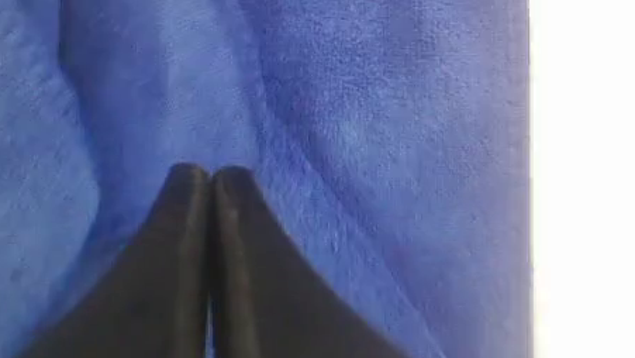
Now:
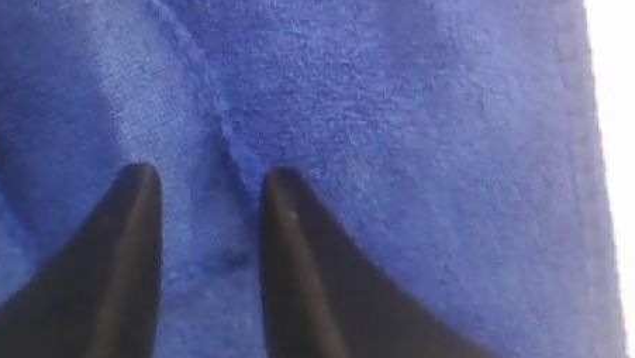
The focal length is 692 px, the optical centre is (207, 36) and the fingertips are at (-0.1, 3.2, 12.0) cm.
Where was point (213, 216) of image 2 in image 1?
[235, 142]
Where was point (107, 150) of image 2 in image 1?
[158, 85]
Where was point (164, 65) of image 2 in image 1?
[210, 26]
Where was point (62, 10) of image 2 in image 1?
out of view
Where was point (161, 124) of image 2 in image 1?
[202, 71]
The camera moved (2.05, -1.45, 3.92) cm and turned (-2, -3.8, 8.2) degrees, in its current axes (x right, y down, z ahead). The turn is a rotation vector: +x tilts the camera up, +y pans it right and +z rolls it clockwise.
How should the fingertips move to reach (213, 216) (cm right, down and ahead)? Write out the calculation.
In image 1: (235, 142)
Lens distortion: small
Corrected for the turn = (235, 142) rotated by (2, 3.8, -8.2) degrees = (294, 110)
Disparity in y = 110 − 216 = -106 px
Pixels from centre = 110 − 36 = 74 px
Depth = (focal length × move down − pixels from centre × move ahead) ÷ disparity = (692 × (-1.45) − 74 × 3.92) ÷ (-106) = (-1003.4 − 290.08) ÷ (-106) = -1293.48 ÷ (-106) = 12.2 cm
Right of the camera = (x − centre x) × depth ÷ focal length = (213 − 207) × 12.2 ÷ 692 = 0.1 cm
Down from the camera = (y − centre y) × depth ÷ focal length = (216 − 36) × 12.2 ÷ 692 = 3.2 cm
From the fingertips = (right, down, depth) − fingertips = (0.1, 3.2, 12.2) − (-0.1, 3.2, 12.0) = (0.2, 0.0, 0.2) cm
Would the fingertips close on that exact spot? yes
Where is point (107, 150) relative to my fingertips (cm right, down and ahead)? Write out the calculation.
In image 1: (158, 85)
Lens distortion: small
Corrected for the turn = (158, 85) rotated by (2, 3.8, -8.2) degrees = (210, 64)
Disparity in x = 210 − 107 = 103 px
Pixels from centre = 210 − 207 = 3 px
Depth = (focal length × move right − pixels from centre × move ahead) ÷ disparity = (692 × 2.05 − 3 × 3.92) ÷ 103 = (1418.6 − 11.76) ÷ 103 = 1406.84 ÷ 103 = 13.7 cm
Right of the camera = (x − centre x) × depth ÷ focal length = (107 − 207) × 13.7 ÷ 692 = -2.0 cm
Down from the camera = (y − centre y) × depth ÷ focal length = (150 − 36) × 13.7 ÷ 692 = 2.3 cm
From the fingertips = (right, down, depth) − fingertips = (-2.0, 2.3, 13.7) − (-0.1, 3.2, 12.0) = (-1.9, -0.9, 1.7) cm
Would the fingertips close on that exact spot? no
